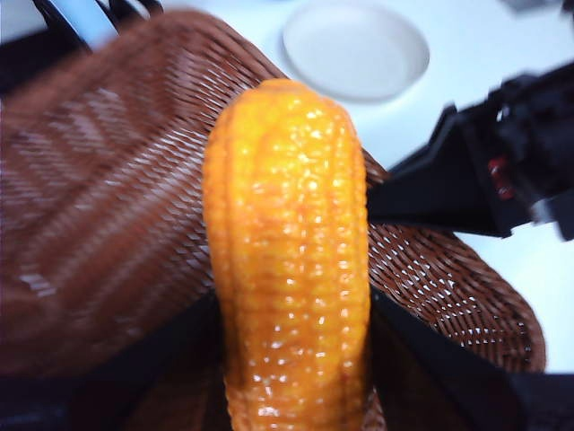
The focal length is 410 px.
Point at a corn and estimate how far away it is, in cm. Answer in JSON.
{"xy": [287, 260], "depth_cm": 10.1}
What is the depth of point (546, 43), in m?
0.635
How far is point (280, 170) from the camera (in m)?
0.100
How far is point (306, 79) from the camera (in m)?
0.523
